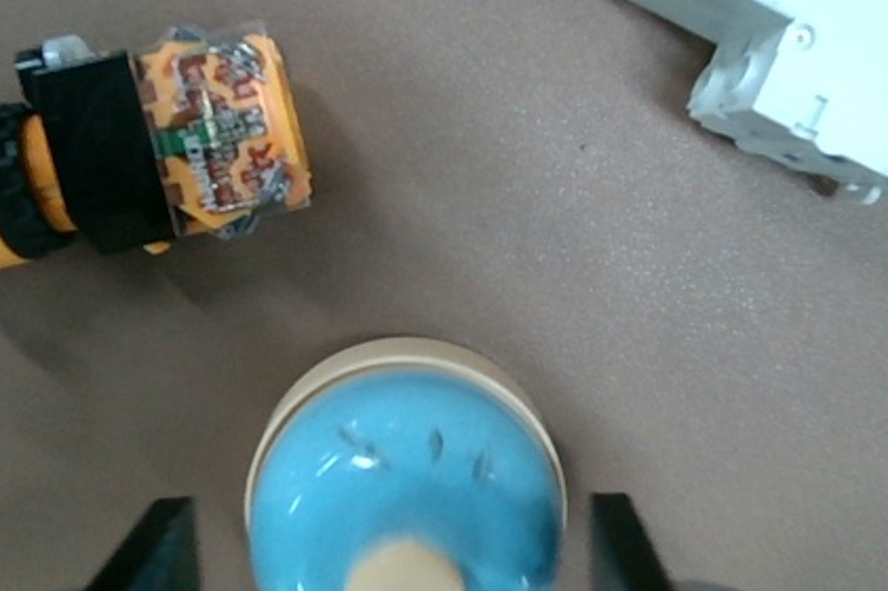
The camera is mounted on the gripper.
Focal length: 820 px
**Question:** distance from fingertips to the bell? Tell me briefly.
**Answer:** Straight-line range from the fingertips to the bell: 1.3 in.

